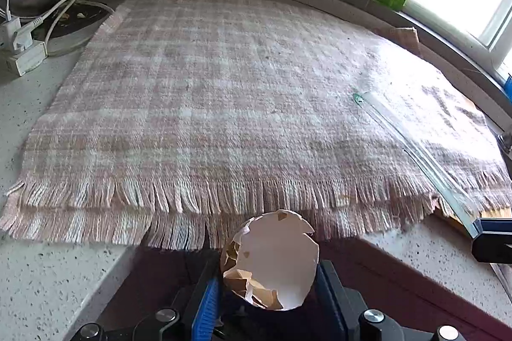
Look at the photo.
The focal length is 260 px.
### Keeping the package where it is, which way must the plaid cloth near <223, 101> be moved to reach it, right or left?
Right

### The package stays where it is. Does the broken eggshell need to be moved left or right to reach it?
Right

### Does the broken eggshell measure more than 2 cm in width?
Yes

